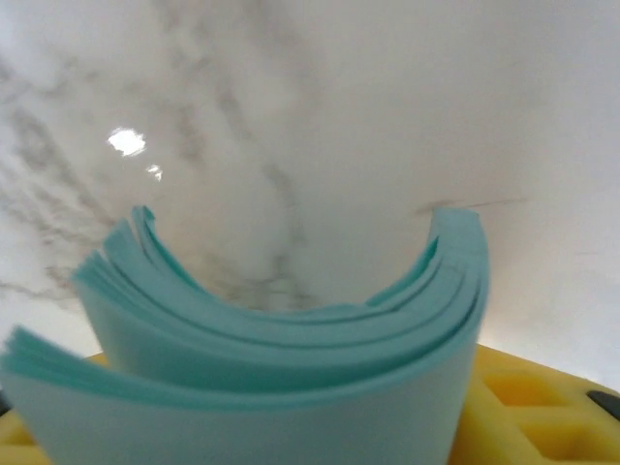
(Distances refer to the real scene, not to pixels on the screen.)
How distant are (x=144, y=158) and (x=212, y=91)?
0.020 meters

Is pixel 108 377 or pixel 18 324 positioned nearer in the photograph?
pixel 108 377

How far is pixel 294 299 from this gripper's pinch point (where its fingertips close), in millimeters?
19

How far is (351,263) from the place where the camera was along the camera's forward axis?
89mm

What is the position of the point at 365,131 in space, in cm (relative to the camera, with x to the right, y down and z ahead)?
(1.2, -2.0, 7.5)

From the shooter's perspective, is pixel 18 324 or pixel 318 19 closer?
pixel 318 19

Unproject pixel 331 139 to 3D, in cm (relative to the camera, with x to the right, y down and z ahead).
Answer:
(0.5, -1.8, 7.6)

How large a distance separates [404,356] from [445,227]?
32mm

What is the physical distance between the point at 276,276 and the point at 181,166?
0.108 ft

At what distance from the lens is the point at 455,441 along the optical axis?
0.207ft

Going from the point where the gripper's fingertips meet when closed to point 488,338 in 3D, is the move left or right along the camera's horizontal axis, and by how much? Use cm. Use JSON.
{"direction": "right", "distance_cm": 4.5}

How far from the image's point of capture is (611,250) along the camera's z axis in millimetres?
87

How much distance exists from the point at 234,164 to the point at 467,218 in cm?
5.2

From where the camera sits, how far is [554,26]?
0.067m

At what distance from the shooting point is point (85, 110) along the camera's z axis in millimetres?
74

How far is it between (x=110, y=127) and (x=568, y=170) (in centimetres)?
9.4

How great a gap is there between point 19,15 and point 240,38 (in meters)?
0.038

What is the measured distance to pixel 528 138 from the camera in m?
0.076

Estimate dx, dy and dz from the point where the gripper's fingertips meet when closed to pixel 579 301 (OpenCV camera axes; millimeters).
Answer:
(66, -17, 1)

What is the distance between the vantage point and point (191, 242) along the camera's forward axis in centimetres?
8.6

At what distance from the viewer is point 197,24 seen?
0.067 metres

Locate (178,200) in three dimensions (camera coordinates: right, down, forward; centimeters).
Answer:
(-2.8, -0.7, 8.2)

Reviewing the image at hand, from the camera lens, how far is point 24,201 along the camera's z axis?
0.269 ft
